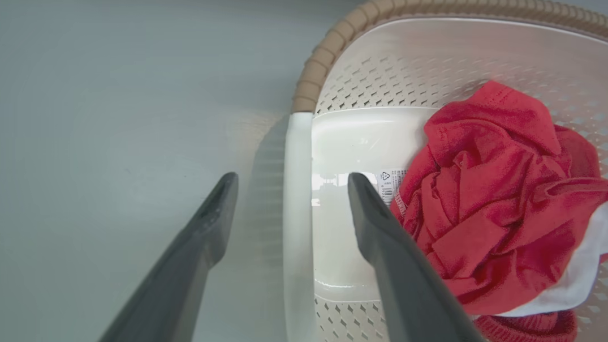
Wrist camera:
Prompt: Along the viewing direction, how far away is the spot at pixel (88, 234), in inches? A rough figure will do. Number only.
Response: 9

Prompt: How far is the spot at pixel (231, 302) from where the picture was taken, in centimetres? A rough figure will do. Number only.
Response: 25

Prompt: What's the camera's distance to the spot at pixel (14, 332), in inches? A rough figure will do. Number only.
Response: 8

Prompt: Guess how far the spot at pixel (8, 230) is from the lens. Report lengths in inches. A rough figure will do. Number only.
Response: 8

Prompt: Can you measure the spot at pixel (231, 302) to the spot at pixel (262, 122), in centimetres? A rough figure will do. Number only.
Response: 17

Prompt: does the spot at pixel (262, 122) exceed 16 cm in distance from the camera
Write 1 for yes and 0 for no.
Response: 1

